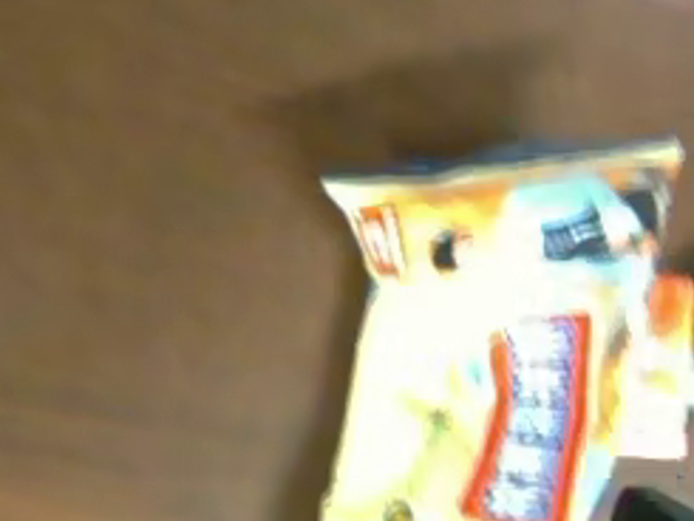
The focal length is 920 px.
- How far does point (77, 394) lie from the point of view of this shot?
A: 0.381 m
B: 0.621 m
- A
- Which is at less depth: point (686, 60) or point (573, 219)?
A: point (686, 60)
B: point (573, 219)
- B
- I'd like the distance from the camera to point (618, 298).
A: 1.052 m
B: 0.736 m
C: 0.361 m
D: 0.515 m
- C
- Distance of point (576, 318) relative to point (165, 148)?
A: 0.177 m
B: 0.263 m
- A
